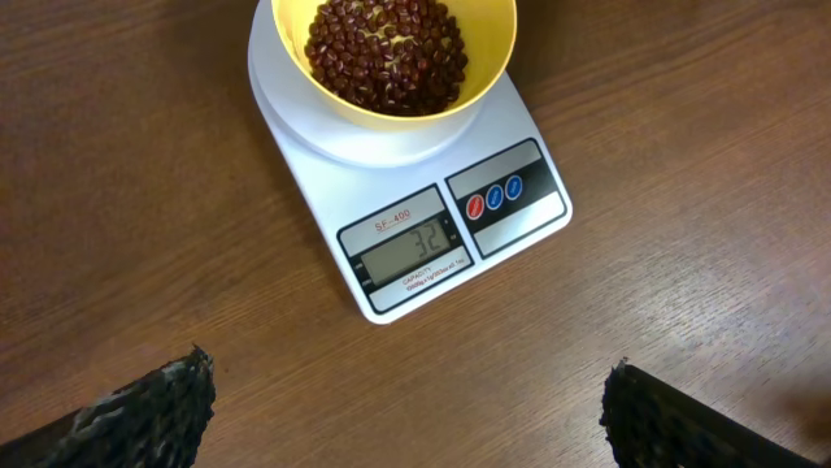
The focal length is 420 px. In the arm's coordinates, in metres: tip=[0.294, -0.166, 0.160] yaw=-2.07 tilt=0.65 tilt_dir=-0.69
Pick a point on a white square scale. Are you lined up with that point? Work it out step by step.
White square scale: pixel (404, 254)
Where the gripper would land if lowered straight down: (375, 336)
Offset right in the image ≈ 0.015 m
Offset up in the image ≈ 0.049 m
Image right, in the arm's axes = (cos(yaw), sin(yaw)) = (cos(-2.07), sin(-2.07)) = (-0.479, -0.878)
Image up, in the arm's axes = (-sin(yaw), cos(yaw)) = (0.878, -0.479)
Move = offset right * image right + offset up * image up = 0.015 * (-0.479, -0.878) + 0.049 * (0.878, -0.479) = (0.036, -0.037) m
Target = tip + move = (0.294, -0.166) + (0.036, -0.037) = (0.330, -0.203) m
Distance to move = sqrt(0.036^2 + (-0.037)^2) = 0.052 m
Lined up (within 0.02 m)? 0.052 >= 0.02, so no
